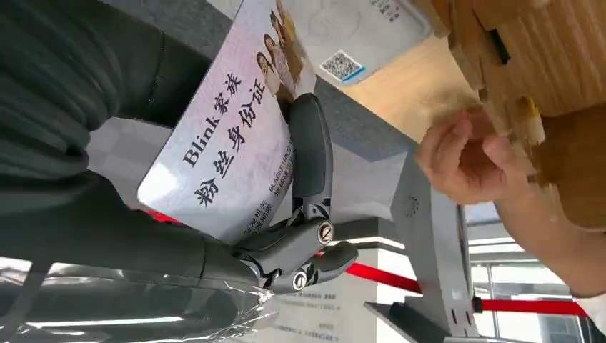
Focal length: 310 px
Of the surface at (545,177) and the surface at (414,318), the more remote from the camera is the surface at (414,318).
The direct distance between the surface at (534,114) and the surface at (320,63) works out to 128 mm.
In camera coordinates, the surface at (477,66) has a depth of 116 mm.
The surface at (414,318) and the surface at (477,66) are 1308 mm apart.
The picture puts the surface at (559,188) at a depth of 148 mm.
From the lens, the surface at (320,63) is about 210 mm away.
